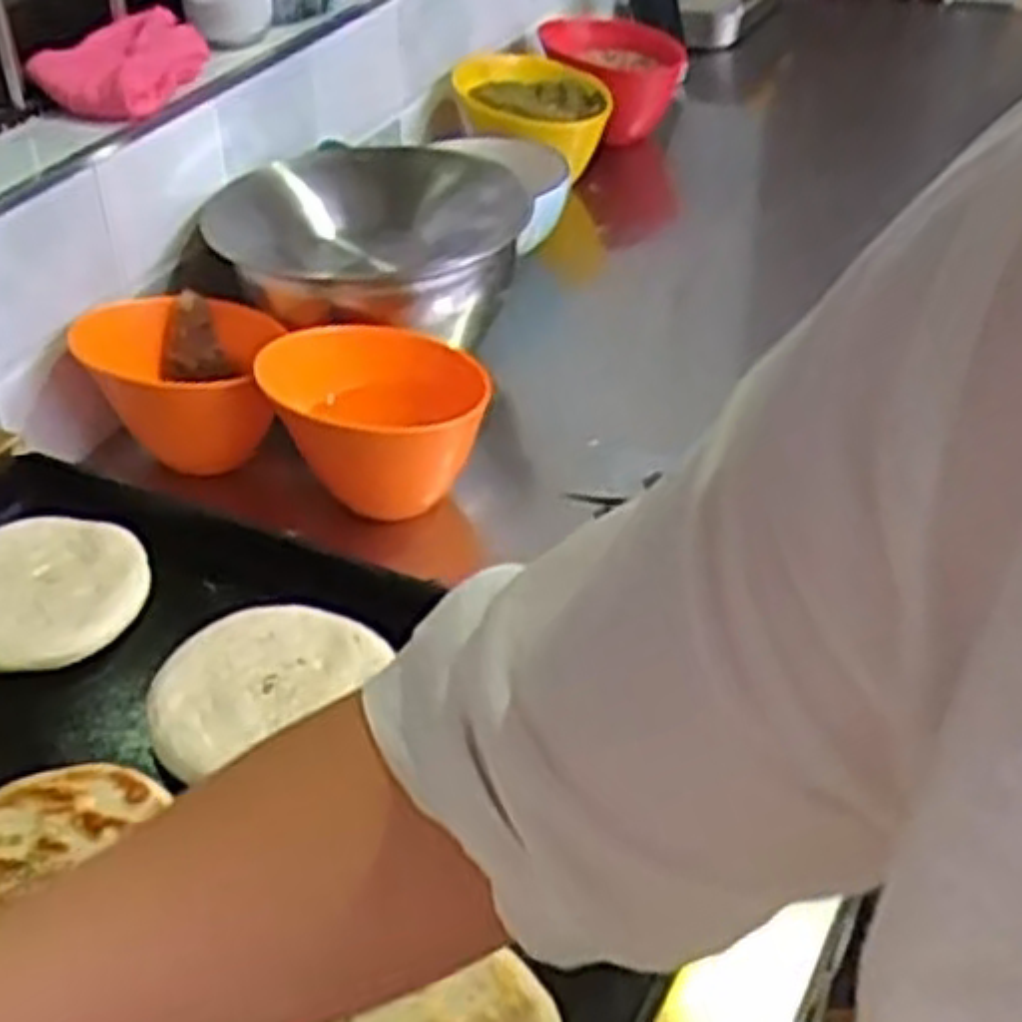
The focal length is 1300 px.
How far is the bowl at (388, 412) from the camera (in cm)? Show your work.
Endpoints: (255, 381), (493, 381)
True span ≈ 17.5 cm
Span in the image = 493 − 255 = 238 px
Depth = focal length × true span / span in the image = 1300 × 17.5 / 238 = 95.6 cm
